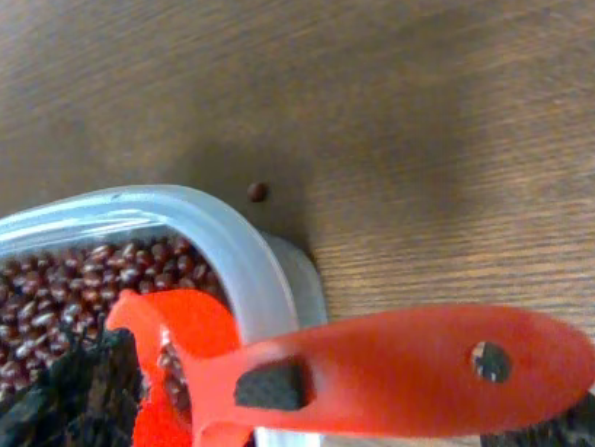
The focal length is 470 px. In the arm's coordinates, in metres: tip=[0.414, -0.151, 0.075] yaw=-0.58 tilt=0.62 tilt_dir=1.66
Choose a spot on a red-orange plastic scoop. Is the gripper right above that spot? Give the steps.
Red-orange plastic scoop: at (364, 376)
Going straight down, the gripper lands at: (312, 357)
Error right in the image ≈ 0.016 m
Error up in the image ≈ 0.003 m
Image right, in the arm's axes = (cos(yaw), sin(yaw)) = (cos(-0.58), sin(-0.58)) = (0.836, -0.548)
Image up, in the arm's axes = (-sin(yaw), cos(yaw)) = (0.548, 0.836)
Move = error right × image right + error up × image up = 0.016 × (0.836, -0.548) + 0.003 × (0.548, 0.836) = (0.015, -0.006) m
New position = tip + move = (0.414, -0.151) + (0.015, -0.006) = (0.429, -0.157) m
Distance to move = √(0.015² + (-0.006)²) = 0.016 m
Lined up (within 0.02 m)? 0.016 < 0.02, so yes
